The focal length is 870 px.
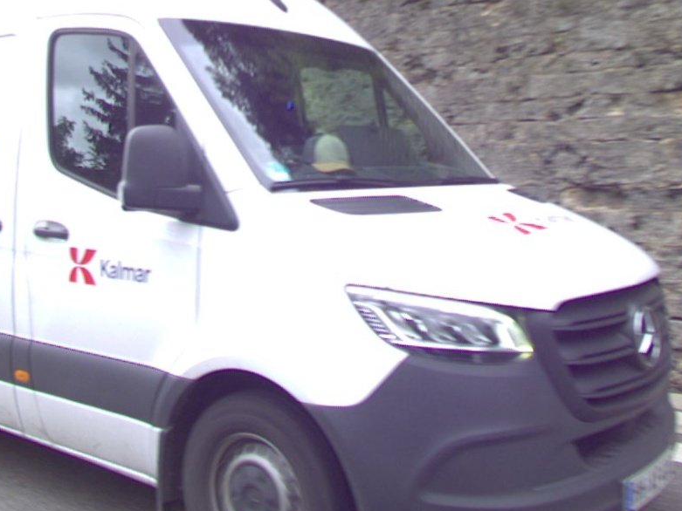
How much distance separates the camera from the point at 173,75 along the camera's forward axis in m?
5.65

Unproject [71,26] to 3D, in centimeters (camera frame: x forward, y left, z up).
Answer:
(515, 168, 137)

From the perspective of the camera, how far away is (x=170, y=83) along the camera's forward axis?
5.52 meters

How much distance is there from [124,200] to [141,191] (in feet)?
0.56

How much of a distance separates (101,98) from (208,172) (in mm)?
1723

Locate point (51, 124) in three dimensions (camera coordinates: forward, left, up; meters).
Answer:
(3.89, 1.35, 0.59)

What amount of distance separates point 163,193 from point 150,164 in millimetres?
170

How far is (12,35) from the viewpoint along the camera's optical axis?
471 centimetres

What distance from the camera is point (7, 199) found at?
385 centimetres

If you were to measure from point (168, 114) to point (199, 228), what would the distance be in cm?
202

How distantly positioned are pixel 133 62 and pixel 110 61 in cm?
21

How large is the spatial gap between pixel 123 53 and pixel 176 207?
1727 mm

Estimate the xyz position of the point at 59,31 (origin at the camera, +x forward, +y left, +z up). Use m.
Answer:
(4.95, 1.68, 1.29)

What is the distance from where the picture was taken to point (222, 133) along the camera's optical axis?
17.9ft

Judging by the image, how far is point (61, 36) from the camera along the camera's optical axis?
16.3ft

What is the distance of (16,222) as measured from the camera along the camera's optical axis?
378 cm

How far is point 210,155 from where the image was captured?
524 cm

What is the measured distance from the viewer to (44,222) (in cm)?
374
